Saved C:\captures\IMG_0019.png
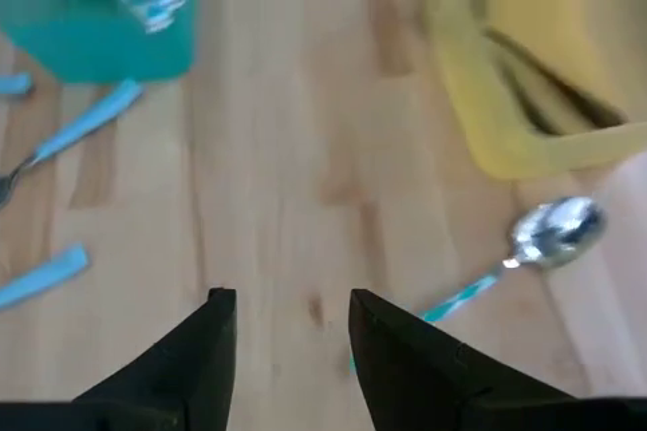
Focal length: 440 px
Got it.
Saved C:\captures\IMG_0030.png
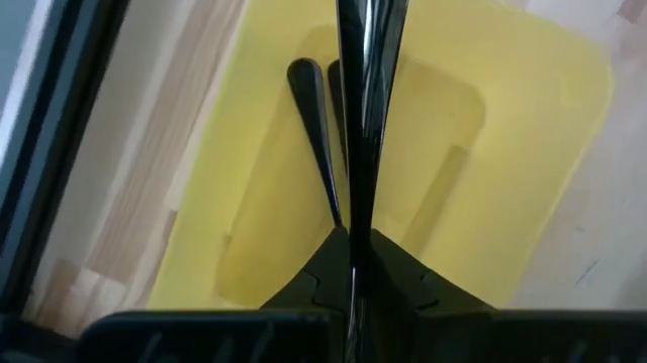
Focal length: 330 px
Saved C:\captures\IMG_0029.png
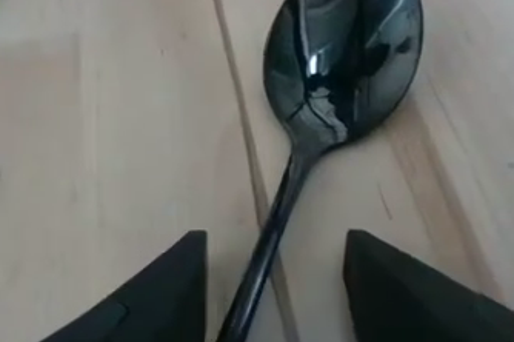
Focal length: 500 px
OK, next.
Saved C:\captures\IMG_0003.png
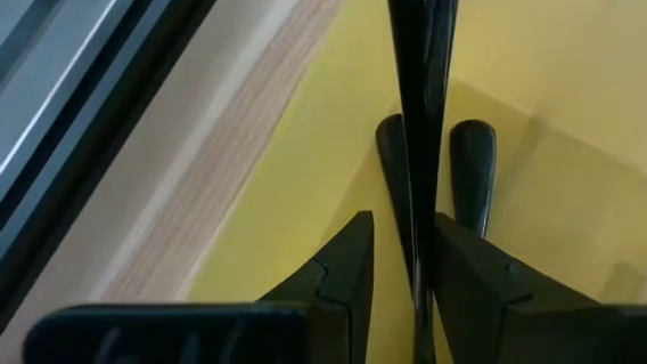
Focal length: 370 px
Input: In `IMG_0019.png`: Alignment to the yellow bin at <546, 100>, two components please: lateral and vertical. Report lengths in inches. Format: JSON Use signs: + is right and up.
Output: {"right_in": 7.4, "up_in": 1.5}
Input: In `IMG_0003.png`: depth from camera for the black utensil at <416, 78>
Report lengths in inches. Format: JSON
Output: {"value_in": 3.3}
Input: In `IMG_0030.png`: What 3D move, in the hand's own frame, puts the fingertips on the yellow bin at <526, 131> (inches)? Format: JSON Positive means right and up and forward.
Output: {"right_in": 3.9, "up_in": 0.9, "forward_in": 3.3}
